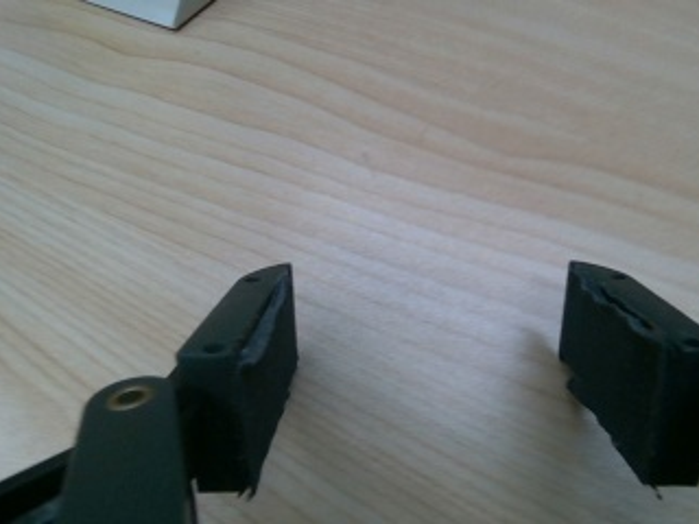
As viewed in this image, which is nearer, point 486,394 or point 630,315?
point 630,315

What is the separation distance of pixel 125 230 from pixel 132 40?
0.277 ft

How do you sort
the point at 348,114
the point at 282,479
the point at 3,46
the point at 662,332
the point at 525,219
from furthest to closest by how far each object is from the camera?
the point at 3,46, the point at 348,114, the point at 525,219, the point at 282,479, the point at 662,332

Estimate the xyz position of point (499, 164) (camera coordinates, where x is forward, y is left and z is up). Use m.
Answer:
(0.134, -0.044, 0.028)

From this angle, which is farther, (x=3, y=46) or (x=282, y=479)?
(x=3, y=46)

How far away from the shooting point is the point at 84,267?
12.6cm

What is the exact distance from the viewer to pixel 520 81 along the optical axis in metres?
0.15

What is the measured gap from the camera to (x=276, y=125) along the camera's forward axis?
0.15 metres

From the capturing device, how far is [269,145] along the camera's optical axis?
144 millimetres

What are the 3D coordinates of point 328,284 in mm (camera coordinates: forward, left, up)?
(118, 5, -6)

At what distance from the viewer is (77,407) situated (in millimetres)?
108

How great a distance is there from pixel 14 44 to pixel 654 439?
0.724ft

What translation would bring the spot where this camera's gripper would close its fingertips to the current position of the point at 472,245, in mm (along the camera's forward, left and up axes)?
(10, -13, 11)

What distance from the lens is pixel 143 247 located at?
12.8cm

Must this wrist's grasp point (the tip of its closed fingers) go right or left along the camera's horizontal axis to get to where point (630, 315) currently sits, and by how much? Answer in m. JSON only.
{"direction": "right", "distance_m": 0.024}

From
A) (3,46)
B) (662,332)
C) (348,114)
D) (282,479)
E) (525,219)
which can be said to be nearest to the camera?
(662,332)

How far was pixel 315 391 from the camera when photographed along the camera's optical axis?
0.10m

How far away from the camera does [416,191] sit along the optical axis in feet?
0.43

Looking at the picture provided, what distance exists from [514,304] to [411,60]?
0.09 metres

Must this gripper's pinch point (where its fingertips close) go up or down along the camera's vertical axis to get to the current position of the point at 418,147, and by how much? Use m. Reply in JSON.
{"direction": "up", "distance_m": 0.040}

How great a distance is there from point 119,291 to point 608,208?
0.13 meters

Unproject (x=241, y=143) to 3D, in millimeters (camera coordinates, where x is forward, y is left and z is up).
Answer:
(145, 32, 36)

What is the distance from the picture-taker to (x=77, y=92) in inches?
6.34

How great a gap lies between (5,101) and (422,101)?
133 mm

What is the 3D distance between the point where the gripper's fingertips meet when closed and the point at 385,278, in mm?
12

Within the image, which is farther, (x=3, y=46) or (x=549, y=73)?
(x=3, y=46)

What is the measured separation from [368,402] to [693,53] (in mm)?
163
